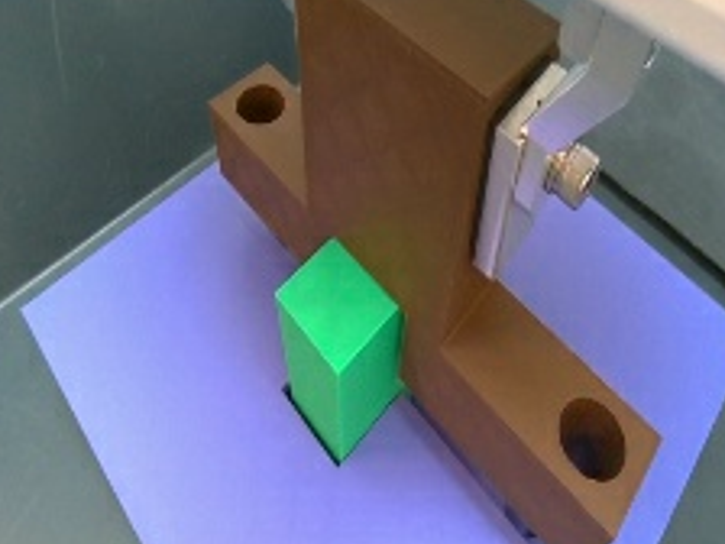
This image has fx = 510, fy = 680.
[request] Would the purple board at pixel (173, 464) appear on the left or right if this photo were shown mirrored?
[reply] right
[request] Would swinging the camera right bring the purple board at pixel (173, 464) closer to the middle of the image?
[reply] no
